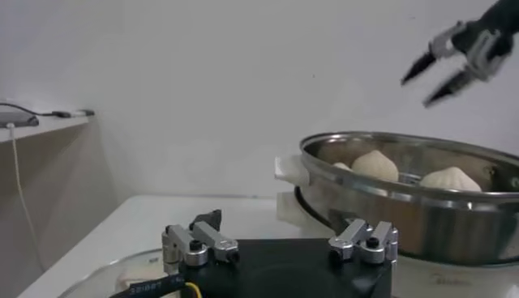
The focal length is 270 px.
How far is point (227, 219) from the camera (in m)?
0.603
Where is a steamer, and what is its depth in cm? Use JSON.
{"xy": [405, 214], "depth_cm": 25.1}
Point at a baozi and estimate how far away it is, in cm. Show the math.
Pixel: (375, 165)
Opposite edges: (356, 159), (397, 169)
Apparent size = √((397 − 356)² + (169 − 159)²) = 42 px
Actual size ≈ 6.6 cm
Distance = focal length × actual size ÷ apparent size = 270 × 6.6 ÷ 42 = 42.4 cm
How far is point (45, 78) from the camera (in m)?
0.639
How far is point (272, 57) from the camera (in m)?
0.629
